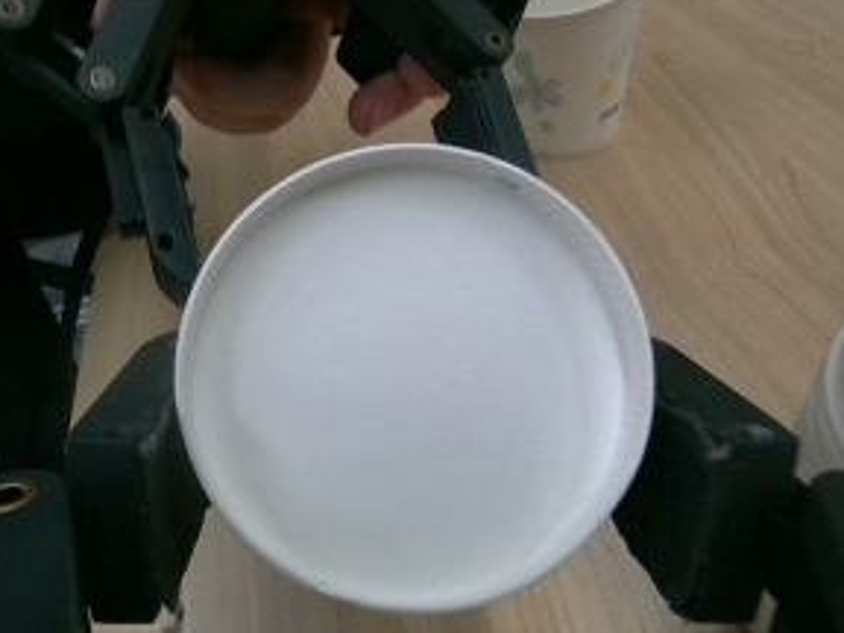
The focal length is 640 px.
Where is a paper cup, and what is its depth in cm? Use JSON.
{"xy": [414, 379], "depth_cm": 7.5}
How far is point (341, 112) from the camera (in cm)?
41.4
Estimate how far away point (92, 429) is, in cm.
7.0
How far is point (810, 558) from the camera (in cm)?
6.2
